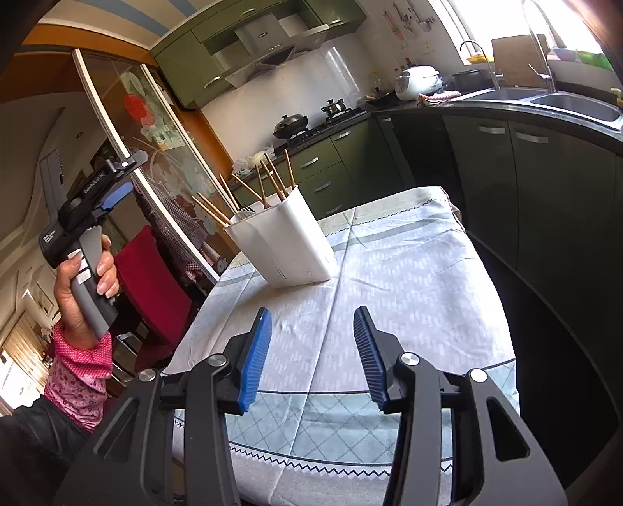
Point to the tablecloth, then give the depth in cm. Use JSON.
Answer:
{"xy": [409, 280], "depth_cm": 31.0}

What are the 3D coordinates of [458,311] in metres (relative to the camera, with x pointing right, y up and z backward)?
(0.170, -0.063, -0.231)

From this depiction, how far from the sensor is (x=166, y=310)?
1102 millimetres

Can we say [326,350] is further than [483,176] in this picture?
No

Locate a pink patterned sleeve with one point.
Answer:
(78,374)

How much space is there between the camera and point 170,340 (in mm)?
1033

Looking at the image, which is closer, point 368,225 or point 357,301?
point 357,301

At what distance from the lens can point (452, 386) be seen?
66mm

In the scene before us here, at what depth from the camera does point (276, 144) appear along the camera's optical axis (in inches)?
81.08

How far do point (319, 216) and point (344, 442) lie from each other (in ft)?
6.074

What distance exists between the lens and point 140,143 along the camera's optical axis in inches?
35.72

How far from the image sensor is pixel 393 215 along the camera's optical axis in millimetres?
453

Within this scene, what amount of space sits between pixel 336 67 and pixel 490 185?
1879 millimetres

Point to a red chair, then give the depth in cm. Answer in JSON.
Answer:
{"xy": [149, 280], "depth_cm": 104.4}

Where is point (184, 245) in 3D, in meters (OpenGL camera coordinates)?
(-0.573, 0.055, -0.997)

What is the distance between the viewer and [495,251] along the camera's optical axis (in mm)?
907

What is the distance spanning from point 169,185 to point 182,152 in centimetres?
42.2

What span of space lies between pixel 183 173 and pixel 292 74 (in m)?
1.443

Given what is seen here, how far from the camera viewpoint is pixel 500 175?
0.638 m

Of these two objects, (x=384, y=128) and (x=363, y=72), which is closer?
(x=384, y=128)
